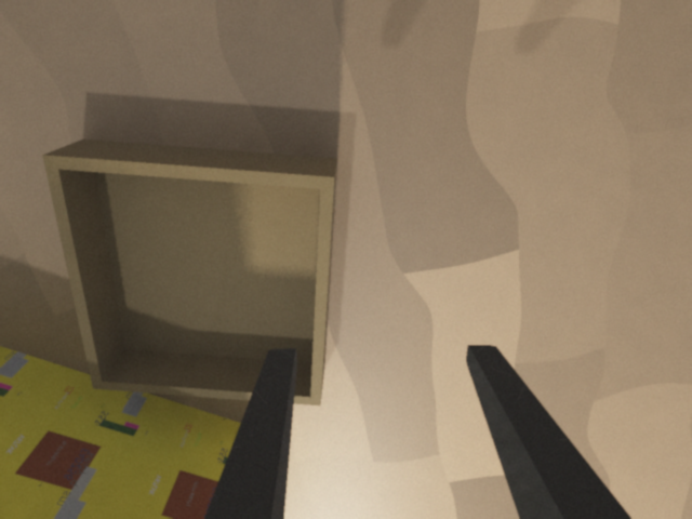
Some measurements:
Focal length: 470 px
Question: Compute the depth of the tray at (196, 264) in camera coordinates. Use centimeters.
Answer: Around 19.2 centimeters.

Question: camera to pixel (429, 287) distance pls
Use centimeters.
Answer: Around 19.7 centimeters.

Question: What is the depth value of pixel (656, 368), in centimeters?
Answer: Around 21.1 centimeters.

Question: Which has the larger distance to the camera, pixel (647, 435) or pixel (577, 229)?
Answer: Pixel (647, 435).

Question: Along the viewing direction, how far away is pixel (207, 89), in centimeters?
Answer: Around 16.5 centimeters.

Question: Depth comparison between pixel (642, 216) and pixel (147, 10): which is farther?
Answer: Pixel (642, 216).

Question: From pixel (642, 216), how far is the tray at (196, 264), in centimeters?
Answer: Around 17.6 centimeters.

